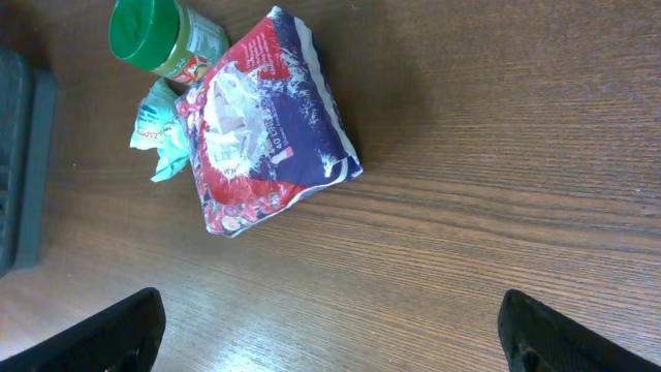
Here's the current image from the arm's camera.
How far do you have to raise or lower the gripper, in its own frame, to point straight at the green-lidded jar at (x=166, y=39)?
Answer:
0.066 metres up
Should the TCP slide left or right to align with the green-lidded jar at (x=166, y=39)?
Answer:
left
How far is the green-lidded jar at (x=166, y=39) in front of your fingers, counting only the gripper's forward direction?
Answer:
roughly 0.226 metres
